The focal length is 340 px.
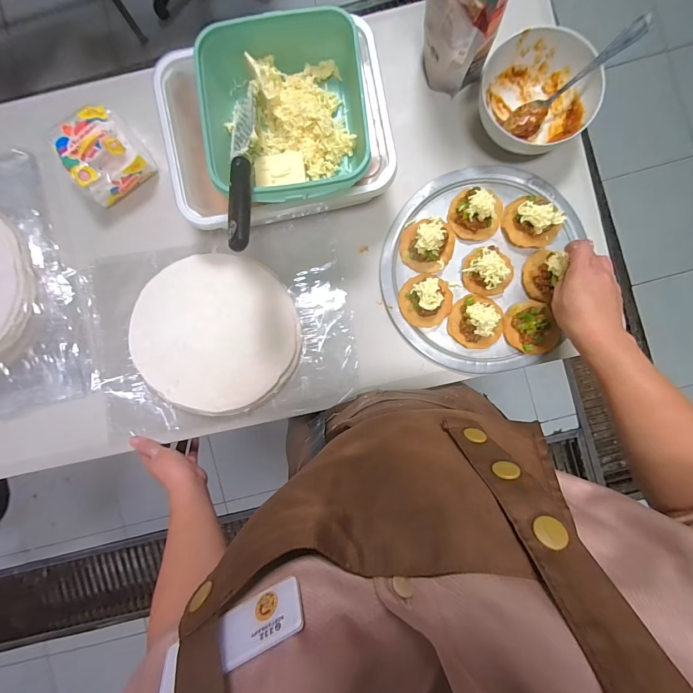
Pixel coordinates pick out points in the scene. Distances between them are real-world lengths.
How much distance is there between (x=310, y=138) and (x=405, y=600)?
0.490 meters

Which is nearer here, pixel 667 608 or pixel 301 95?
pixel 667 608

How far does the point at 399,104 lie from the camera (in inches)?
20.92

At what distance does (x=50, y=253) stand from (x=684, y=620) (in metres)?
0.782

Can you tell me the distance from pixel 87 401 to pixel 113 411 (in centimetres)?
5.0

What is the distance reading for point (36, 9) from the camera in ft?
4.128

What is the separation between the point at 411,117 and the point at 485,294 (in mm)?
306

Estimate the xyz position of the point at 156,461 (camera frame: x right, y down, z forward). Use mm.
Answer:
(-290, 175, 513)

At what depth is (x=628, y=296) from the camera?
1356 mm

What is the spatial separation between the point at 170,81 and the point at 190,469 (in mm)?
561

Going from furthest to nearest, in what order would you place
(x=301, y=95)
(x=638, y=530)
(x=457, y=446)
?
(x=301, y=95), (x=457, y=446), (x=638, y=530)

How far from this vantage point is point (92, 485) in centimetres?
143.0

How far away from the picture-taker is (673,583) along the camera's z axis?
14.6 cm

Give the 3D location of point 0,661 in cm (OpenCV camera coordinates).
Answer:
(-154.0, 140.4, 150.0)

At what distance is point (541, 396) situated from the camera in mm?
1276

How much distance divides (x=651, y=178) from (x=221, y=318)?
6.410 feet

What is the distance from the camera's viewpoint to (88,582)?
1.524 meters

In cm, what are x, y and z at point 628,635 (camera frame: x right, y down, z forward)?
(11.1, 11.4, 13.3)

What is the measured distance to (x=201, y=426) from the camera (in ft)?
1.768

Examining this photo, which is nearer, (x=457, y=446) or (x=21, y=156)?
(x=457, y=446)

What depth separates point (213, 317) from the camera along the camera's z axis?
0.522 m

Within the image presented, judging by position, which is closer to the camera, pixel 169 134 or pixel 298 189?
pixel 298 189

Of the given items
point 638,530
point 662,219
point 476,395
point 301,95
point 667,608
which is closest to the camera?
point 667,608
